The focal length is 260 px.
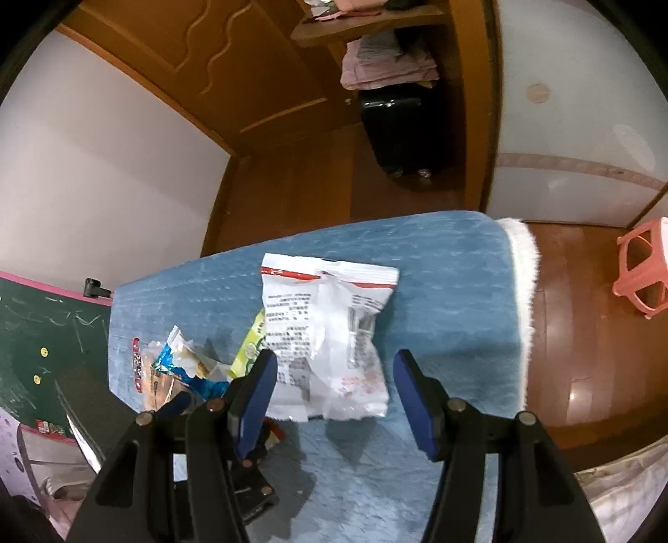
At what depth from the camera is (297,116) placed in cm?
106.8

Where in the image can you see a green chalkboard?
(46, 334)

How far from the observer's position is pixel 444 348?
0.491 feet

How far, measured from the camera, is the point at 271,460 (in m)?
0.180

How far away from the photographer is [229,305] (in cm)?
23.3

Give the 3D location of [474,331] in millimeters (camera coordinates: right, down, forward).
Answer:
(89, 28, 144)

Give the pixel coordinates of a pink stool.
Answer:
(643, 272)

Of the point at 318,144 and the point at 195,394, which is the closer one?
the point at 195,394

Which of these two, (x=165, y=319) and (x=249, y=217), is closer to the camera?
(x=165, y=319)

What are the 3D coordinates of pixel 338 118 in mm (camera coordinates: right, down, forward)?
(21, -846, 1078)

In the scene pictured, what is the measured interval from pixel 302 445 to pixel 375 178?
0.997 metres

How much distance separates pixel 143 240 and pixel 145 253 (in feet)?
0.203

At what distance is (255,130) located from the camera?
1159 millimetres

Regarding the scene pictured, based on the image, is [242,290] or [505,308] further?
[242,290]

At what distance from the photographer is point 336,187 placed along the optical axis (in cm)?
102.9

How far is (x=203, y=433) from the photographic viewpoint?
0.198 feet

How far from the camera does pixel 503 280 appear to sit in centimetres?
14.2

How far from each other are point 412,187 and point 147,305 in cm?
92.2

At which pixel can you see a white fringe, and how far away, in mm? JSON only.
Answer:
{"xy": [522, 284], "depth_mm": 147}

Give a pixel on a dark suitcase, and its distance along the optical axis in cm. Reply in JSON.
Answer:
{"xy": [401, 130], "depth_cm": 65.2}

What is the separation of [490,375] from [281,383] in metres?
0.131

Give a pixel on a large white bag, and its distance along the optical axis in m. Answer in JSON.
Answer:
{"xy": [326, 338], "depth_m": 0.134}
